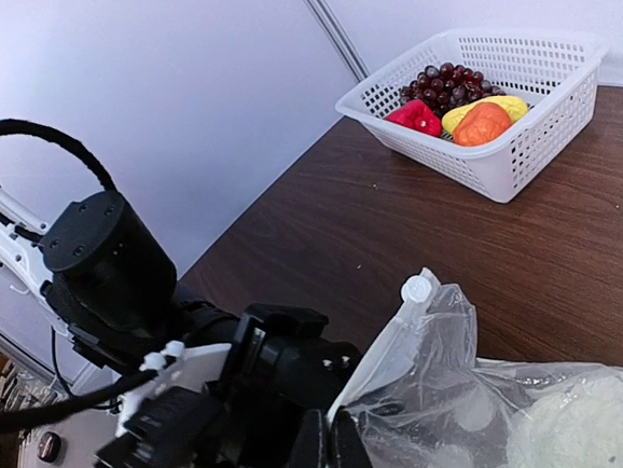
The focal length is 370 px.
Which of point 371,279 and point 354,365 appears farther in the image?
point 371,279

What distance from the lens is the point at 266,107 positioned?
76.4cm

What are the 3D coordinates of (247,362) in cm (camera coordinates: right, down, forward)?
(-3.0, 6.0, 16.1)

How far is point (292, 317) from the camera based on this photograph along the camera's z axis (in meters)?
0.18

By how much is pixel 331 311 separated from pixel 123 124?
526mm

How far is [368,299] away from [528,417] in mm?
229

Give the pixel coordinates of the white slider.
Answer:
(415, 289)

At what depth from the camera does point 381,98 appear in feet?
1.85

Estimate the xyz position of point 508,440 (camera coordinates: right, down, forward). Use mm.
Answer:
(116, 124, 172)

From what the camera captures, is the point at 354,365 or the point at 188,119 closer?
the point at 354,365

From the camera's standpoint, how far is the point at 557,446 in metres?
0.15

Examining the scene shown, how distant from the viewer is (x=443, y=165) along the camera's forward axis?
1.316ft

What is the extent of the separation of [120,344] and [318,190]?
18.36 inches

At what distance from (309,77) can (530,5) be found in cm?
51.7

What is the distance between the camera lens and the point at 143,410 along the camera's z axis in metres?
0.10

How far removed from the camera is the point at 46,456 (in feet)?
1.62

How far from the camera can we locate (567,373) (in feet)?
0.59

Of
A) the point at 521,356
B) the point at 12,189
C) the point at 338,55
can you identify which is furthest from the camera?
the point at 338,55
